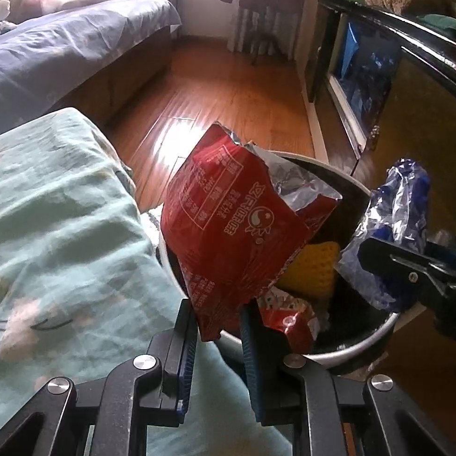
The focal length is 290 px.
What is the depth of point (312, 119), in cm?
115.4
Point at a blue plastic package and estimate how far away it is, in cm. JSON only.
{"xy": [396, 210], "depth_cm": 14.5}
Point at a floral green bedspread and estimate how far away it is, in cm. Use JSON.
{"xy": [12, 271], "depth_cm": 15.2}
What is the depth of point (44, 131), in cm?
25.6
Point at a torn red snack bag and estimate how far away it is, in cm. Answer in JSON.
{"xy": [241, 210], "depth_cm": 9.1}
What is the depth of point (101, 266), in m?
0.163
